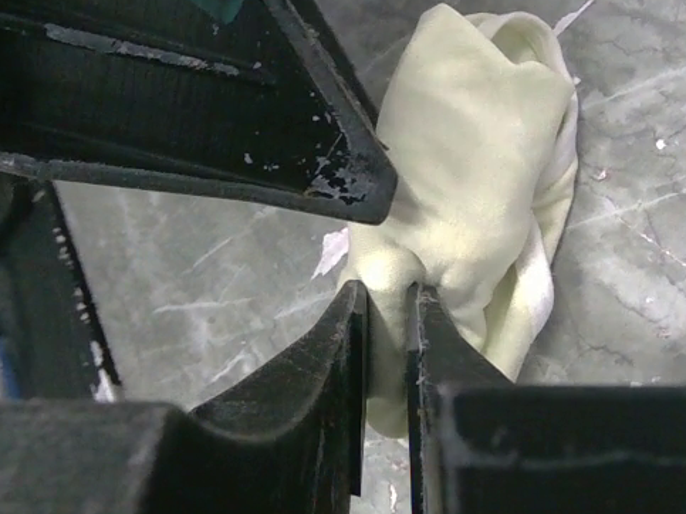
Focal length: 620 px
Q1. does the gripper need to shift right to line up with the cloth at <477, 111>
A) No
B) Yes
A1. B

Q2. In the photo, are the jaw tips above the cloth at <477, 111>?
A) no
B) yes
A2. A

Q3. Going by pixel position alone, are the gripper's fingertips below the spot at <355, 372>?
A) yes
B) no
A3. B

